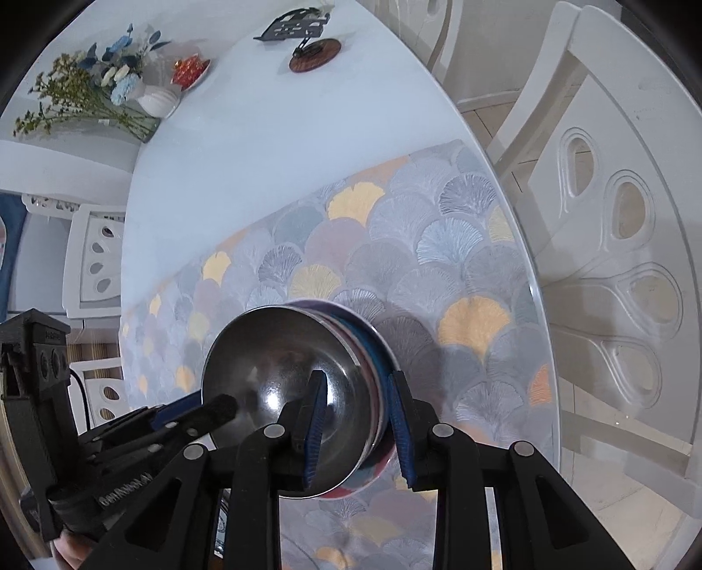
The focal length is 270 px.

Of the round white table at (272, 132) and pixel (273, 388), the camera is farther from the round white table at (272, 132).
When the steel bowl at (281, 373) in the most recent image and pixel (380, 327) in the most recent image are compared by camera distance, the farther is pixel (380, 327) in the most recent image.
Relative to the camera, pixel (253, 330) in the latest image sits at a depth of 14.6 cm.
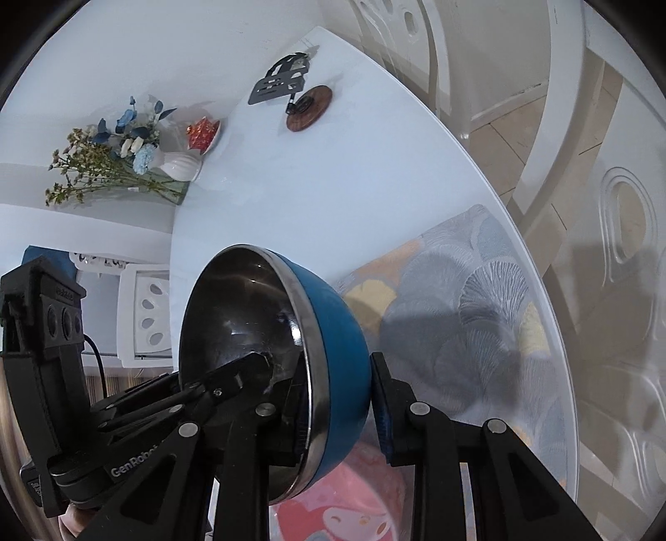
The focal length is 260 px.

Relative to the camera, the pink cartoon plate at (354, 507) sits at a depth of 17.4 cm.
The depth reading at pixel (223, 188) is 45.7 cm.
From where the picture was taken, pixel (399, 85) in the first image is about 22.5 cm away.
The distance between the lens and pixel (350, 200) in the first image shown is 22.8 cm.
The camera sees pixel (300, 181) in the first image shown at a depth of 25.9 cm.
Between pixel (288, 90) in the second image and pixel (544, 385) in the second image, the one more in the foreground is pixel (544, 385) in the second image.
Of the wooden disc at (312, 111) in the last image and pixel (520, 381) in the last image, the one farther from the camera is the wooden disc at (312, 111) in the last image.
